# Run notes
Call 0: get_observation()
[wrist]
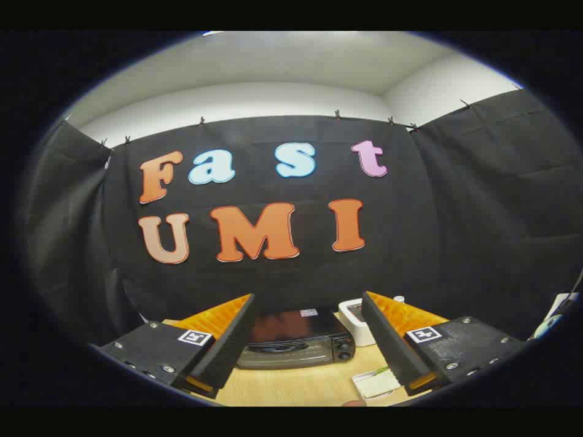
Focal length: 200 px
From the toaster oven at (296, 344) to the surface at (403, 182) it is 40.1 in.
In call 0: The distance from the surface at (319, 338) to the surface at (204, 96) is 97.9 in.
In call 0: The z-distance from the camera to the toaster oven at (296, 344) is 16.5 in.
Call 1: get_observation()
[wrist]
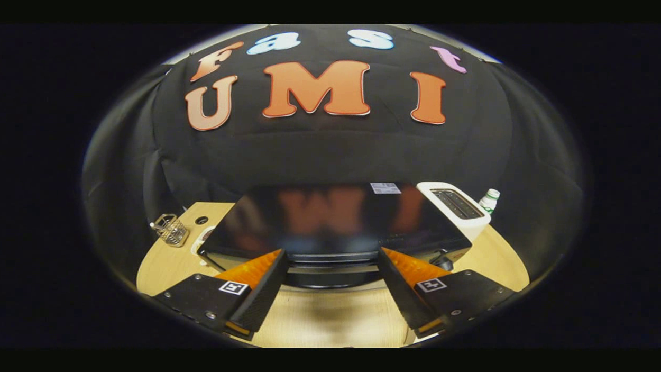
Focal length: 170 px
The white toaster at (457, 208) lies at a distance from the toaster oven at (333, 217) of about 12.9 in.
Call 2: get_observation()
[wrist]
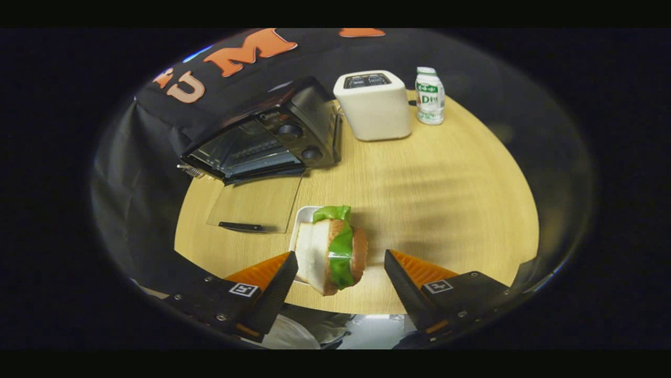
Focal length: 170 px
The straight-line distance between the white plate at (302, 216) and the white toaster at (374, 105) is 10.2 in.
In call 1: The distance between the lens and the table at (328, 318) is 8.9 in.
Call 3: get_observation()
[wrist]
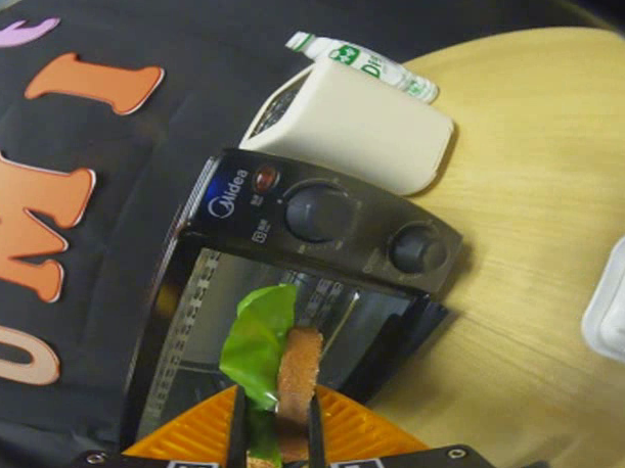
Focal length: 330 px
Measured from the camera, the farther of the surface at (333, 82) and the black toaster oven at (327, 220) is the surface at (333, 82).
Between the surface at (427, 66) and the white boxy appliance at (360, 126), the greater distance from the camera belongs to the surface at (427, 66).
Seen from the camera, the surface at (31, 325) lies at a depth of 20.7 in.
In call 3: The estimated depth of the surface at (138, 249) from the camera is 23.8 in.
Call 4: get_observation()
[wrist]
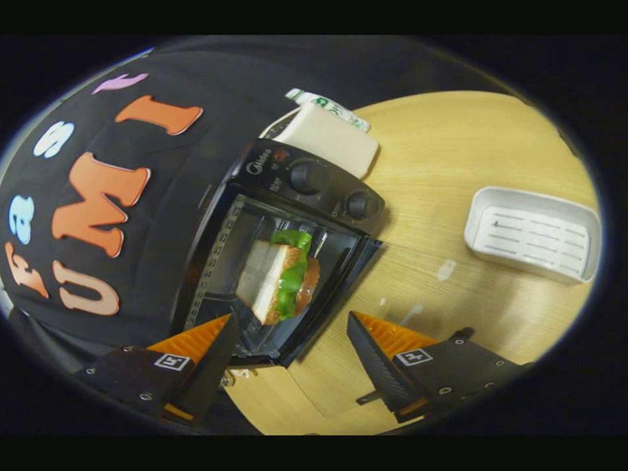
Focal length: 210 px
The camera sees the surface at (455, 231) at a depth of 7.1 in.
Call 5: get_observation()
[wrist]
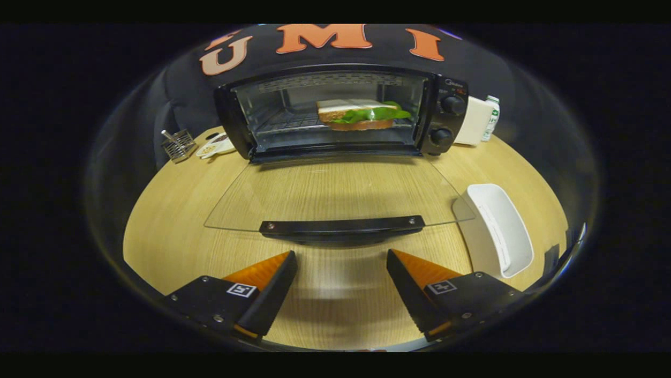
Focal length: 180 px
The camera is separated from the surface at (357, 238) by 5.8 in.
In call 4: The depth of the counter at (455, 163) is 8.0 in.
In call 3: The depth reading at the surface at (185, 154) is 23.6 in.
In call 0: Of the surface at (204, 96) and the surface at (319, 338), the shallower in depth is the surface at (319, 338).
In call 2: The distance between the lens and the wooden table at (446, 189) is 10.9 in.
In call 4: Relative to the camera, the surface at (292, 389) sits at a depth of 9.2 in.
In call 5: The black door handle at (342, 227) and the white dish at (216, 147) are 16.7 in apart.
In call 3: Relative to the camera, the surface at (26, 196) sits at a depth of 19.2 in.
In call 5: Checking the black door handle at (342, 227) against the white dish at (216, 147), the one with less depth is the black door handle.
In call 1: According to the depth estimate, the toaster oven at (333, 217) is 9.4 in from the camera.
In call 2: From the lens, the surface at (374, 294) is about 9.4 in away.
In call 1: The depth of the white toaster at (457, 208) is 13.5 in.
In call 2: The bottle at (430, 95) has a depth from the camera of 10.1 in.
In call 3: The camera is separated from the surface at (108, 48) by 19.0 in.
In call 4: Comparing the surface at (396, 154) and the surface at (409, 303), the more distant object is the surface at (396, 154).
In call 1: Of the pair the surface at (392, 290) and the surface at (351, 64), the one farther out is the surface at (351, 64).
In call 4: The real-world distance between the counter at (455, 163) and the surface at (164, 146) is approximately 27.3 in.
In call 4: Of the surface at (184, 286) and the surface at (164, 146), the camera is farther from the surface at (164, 146).
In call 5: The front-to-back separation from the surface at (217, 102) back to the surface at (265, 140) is 4.1 in.
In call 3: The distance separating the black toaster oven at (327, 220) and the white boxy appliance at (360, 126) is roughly 5.3 in.
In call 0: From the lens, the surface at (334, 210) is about 35.6 in away.
